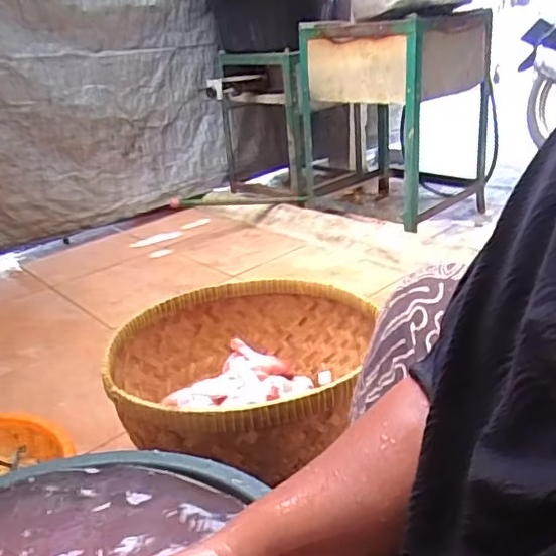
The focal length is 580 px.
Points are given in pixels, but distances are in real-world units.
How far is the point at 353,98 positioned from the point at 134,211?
938mm

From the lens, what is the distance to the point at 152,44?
85.94 inches

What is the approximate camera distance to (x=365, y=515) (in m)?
0.356

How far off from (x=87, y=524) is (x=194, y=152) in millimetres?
1944

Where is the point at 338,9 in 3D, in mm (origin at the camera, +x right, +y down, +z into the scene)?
(225, -991, 2155)

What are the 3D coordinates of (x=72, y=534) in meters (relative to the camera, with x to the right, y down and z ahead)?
(-0.211, 0.262, 0.597)

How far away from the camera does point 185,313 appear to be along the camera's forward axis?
105.7cm

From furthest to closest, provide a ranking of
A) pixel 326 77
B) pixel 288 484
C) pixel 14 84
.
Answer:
1. pixel 14 84
2. pixel 326 77
3. pixel 288 484

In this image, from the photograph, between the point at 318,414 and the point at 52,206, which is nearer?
the point at 318,414

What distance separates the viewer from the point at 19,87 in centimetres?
194.9

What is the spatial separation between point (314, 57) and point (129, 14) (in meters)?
0.811

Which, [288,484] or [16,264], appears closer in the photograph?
[288,484]

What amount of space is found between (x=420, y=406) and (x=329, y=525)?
9.3 centimetres

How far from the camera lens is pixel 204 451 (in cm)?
70.7

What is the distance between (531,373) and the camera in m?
0.252

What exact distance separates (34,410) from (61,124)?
119.7 centimetres

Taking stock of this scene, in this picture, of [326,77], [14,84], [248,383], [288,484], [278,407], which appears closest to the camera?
[288,484]

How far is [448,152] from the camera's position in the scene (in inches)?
79.79

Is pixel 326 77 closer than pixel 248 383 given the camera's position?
No

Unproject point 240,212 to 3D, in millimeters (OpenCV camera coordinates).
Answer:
(-136, -238, 2102)

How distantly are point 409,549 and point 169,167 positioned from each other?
6.999 ft

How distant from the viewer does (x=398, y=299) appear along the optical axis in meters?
0.585

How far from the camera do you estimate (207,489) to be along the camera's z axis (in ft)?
2.108
